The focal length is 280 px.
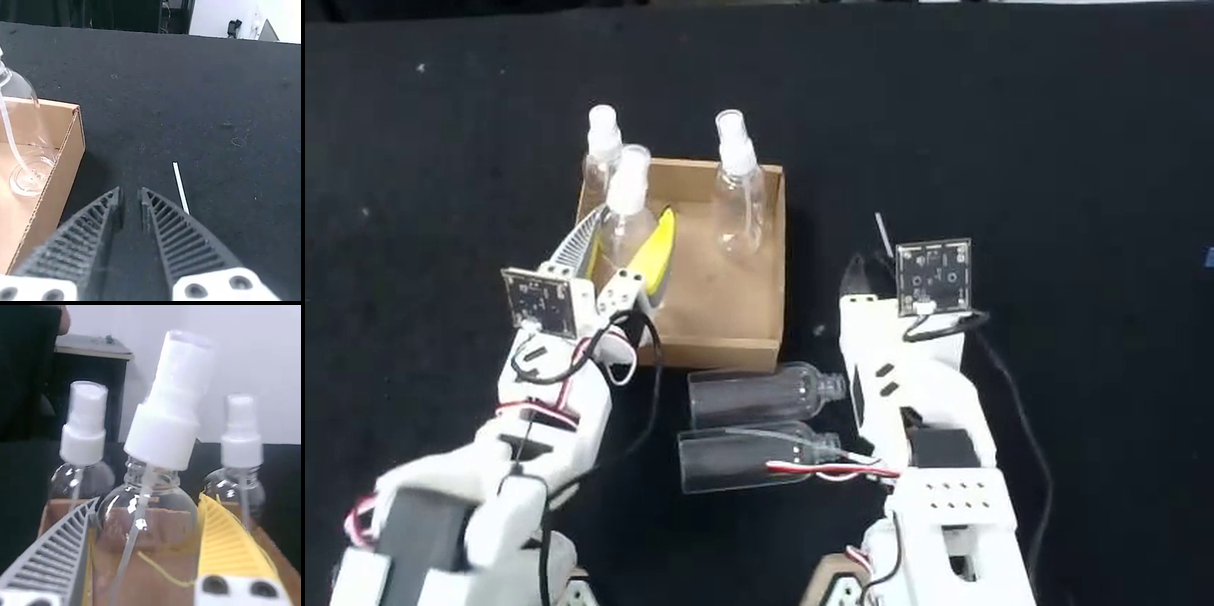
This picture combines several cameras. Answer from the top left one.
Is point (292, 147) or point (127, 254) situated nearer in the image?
point (127, 254)

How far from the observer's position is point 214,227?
0.208 meters

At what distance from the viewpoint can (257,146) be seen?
0.257 metres

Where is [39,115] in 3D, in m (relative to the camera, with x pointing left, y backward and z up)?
(0.073, -0.187, 0.023)

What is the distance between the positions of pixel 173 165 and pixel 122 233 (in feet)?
0.238

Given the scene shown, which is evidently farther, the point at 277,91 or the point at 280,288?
the point at 277,91

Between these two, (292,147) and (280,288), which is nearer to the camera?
(280,288)

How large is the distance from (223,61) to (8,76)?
0.799 feet

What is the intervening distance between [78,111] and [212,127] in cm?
12.5

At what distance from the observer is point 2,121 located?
0.170 metres

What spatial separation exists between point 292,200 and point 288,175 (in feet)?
0.075

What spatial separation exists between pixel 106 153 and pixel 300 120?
19.0 cm

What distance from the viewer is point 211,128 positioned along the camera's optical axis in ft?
0.876

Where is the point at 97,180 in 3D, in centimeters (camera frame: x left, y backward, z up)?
(4.2, -22.7, -2.4)

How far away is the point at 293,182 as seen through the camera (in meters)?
0.236

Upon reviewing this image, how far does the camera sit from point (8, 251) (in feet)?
0.625

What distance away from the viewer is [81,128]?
23.0cm

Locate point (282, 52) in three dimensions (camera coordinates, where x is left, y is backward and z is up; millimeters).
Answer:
(-161, -347, 119)

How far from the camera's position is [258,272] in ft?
0.630

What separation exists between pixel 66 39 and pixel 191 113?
7.28 inches

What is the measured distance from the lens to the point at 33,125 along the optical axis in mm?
183
